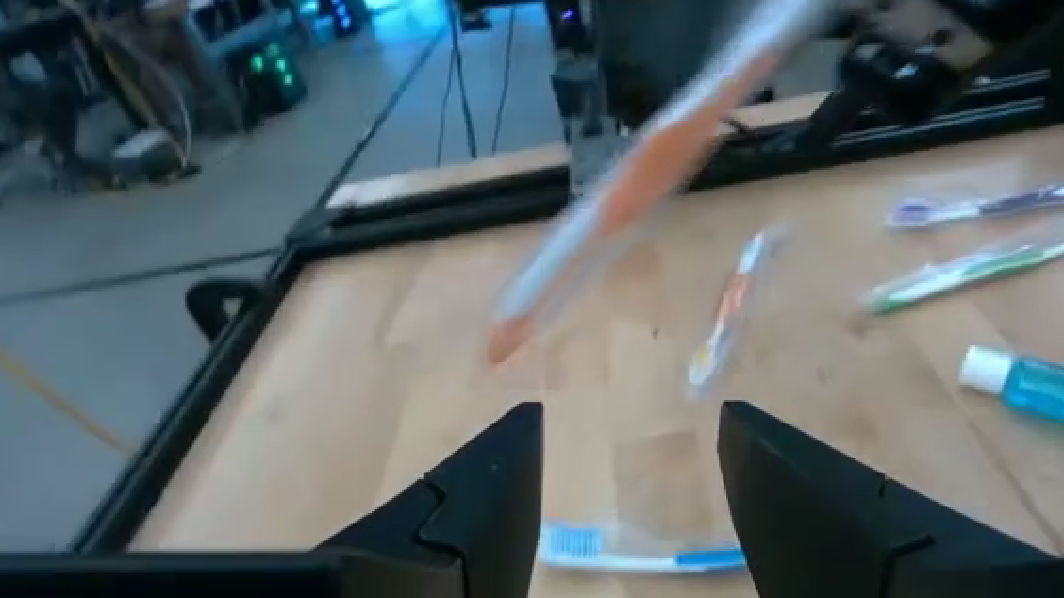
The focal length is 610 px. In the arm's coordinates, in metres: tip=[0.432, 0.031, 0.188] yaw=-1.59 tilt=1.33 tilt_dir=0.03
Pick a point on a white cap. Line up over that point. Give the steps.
White cap: at (985, 365)
Going straight down, the gripper lands: below the picture
Error right in the picture ≈ 0.176 m
Error up in the picture ≈ 0.169 m
Picture right, in the arm's axes = (cos(yaw), sin(yaw)) = (cos(-1.59), sin(-1.59)) = (-0.019, -1.000)
Picture up, in the arm's axes = (-sin(yaw), cos(yaw)) = (1.000, -0.019)
Move = error right · picture right + error up · picture up = 0.176 · (-0.019, -1.000) + 0.169 · (1.000, -0.019) = (0.166, -0.179) m
Goal = tip + move = (0.432, 0.031) + (0.166, -0.179) = (0.598, -0.148) m
Length of the move = √(0.166² + (-0.179)²) = 0.244 m
Lined up already (within 0.02 m)? 0.244 ≥ 0.02, so no
